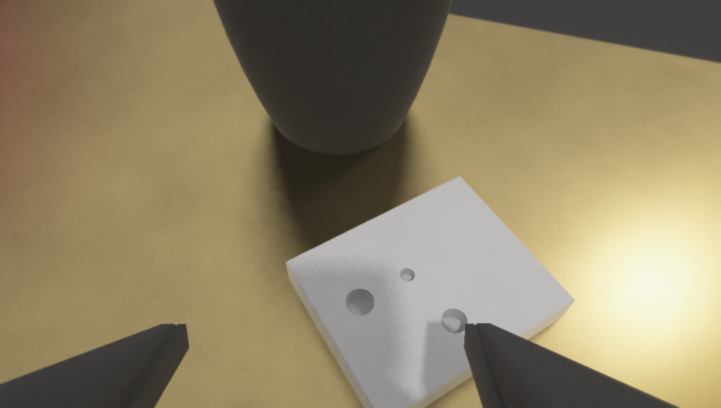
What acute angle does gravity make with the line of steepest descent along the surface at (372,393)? ~89°.
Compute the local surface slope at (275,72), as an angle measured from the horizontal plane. ~81°.
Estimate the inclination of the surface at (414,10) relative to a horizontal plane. ~85°.
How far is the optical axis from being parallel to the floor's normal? ~37°.
